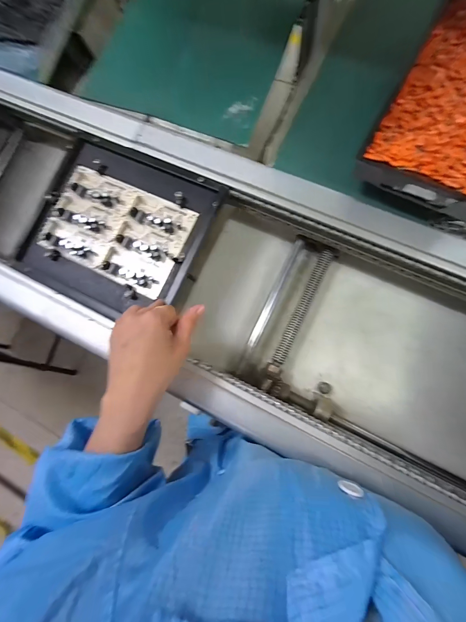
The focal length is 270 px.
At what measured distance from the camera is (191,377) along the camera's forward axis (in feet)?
1.183

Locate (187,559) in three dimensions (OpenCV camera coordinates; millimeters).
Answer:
(-31, 169, 187)

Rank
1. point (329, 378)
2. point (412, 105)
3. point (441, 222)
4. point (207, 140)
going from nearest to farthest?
point (412, 105) < point (441, 222) < point (207, 140) < point (329, 378)

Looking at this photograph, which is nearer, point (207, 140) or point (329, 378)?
point (207, 140)

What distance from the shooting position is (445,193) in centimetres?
29.4

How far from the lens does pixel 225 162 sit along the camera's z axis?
39.0cm

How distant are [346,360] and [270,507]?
0.951 ft

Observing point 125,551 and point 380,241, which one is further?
point 380,241

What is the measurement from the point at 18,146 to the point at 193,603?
751 millimetres

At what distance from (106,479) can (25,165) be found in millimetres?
602

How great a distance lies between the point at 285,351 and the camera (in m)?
0.423

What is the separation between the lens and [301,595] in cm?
15.7

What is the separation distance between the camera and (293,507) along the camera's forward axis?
215 millimetres

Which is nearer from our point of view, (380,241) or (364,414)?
(380,241)

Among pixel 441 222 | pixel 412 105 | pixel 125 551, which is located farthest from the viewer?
pixel 441 222

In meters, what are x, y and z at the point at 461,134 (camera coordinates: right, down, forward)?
(0.245, -0.189, 0.293)

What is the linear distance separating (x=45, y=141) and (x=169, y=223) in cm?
39.3

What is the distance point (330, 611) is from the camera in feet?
0.497

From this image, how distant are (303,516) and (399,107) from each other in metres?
0.412

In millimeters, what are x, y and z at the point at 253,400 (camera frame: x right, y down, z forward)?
(26, 113, 346)

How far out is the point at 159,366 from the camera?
279mm

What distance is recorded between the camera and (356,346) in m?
0.453

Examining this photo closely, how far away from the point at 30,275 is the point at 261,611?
45.5 cm
